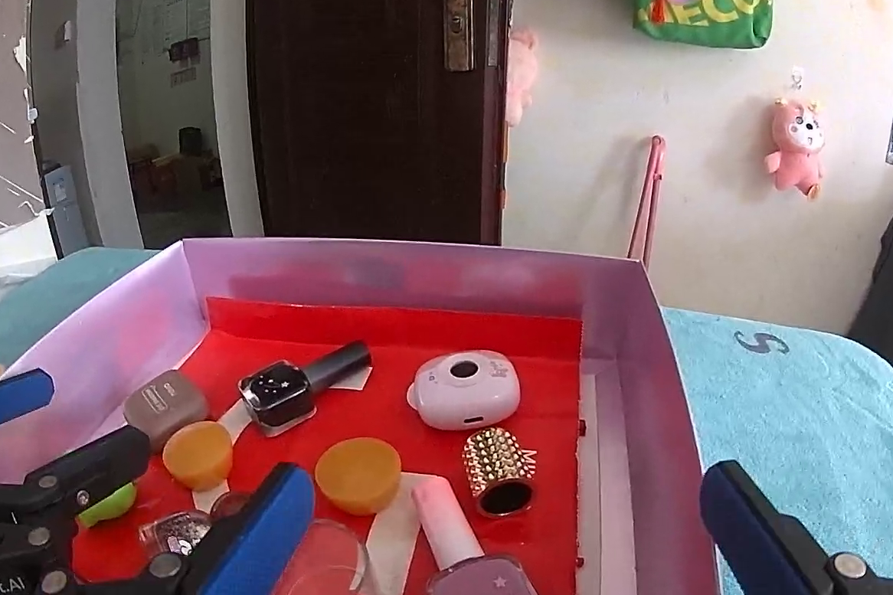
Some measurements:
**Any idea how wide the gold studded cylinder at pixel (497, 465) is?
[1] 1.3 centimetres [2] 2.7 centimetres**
2

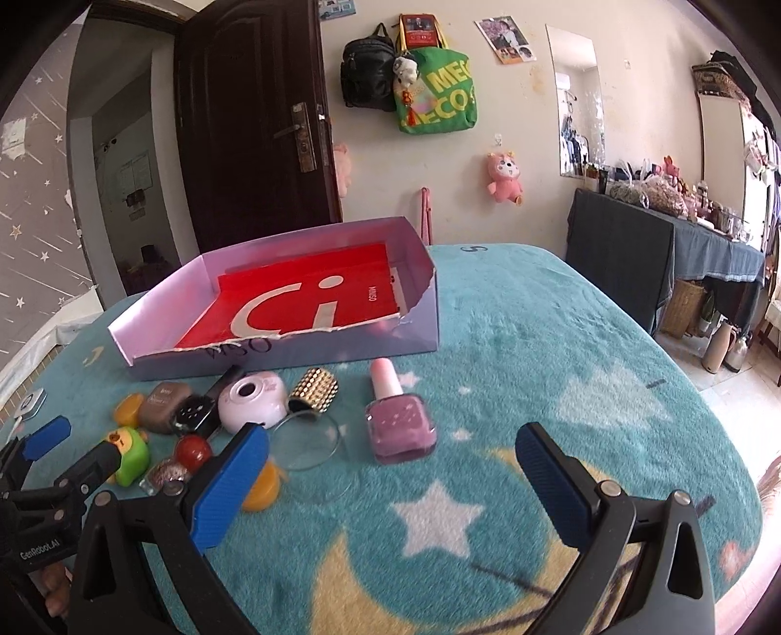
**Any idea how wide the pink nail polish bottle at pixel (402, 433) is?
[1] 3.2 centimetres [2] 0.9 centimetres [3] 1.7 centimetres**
1

